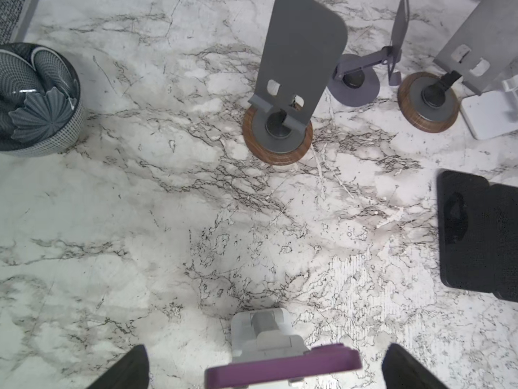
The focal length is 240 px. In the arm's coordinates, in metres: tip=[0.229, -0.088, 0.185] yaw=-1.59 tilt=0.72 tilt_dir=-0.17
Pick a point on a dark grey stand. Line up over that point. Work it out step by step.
Dark grey stand: at (353, 83)
Where the gripper would land: (260, 356)
Error right in the picture ~ 0.158 m
Error up in the picture ~ 0.289 m
Picture right, in the arm's axes = (cos(yaw), sin(yaw)) = (cos(-1.59), sin(-1.59)) = (-0.019, -1.000)
Picture up, in the arm's axes = (-sin(yaw), cos(yaw)) = (1.000, -0.019)
Move = error right * picture right + error up * picture up = 0.158 * (-0.019, -1.000) + 0.289 * (1.000, -0.019) = (0.286, -0.163) m
Target = tip + move = (0.229, -0.088) + (0.286, -0.163) = (0.515, -0.251) m
Length of the move = sqrt(0.286**2 + (-0.163)**2) = 0.329 m
Lined up before moving (within 0.02 m)? 0.329 >= 0.02, so no
